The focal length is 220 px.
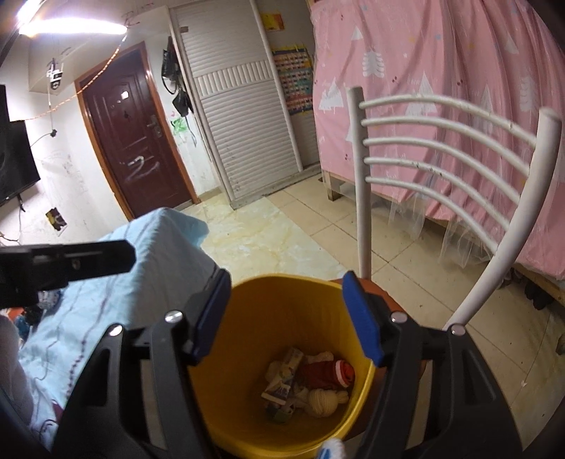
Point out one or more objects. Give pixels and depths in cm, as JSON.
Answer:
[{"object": "red striped sock", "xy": [327, 374], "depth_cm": 29.8}, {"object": "printed wrapper", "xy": [283, 380], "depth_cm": 30.9}, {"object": "yellow bin", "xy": [283, 293], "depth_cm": 29.9}, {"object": "light blue striped cloth", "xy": [148, 247], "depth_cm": 21.6}]

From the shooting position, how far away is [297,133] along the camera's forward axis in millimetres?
1967

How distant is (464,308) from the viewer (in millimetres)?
228

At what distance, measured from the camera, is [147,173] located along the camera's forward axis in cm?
201.9

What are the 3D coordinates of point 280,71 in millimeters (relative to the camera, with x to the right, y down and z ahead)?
(-49, -1375, 1633)

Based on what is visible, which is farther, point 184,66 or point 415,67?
point 184,66

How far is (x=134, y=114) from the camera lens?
1.687 m

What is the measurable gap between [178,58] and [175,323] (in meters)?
1.926

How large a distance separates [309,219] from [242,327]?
4.199 ft

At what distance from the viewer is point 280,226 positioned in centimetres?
156.4

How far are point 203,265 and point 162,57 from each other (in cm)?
242.3

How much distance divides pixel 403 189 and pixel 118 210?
2701 millimetres

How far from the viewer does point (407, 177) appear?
0.941 metres

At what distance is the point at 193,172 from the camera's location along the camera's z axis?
2.235m

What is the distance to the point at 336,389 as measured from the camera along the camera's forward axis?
0.284 meters

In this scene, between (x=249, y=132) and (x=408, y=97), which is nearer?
(x=408, y=97)

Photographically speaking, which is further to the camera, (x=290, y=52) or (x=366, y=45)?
(x=290, y=52)

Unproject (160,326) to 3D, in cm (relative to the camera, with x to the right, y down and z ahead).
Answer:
(-4.8, 4.0, 6.6)
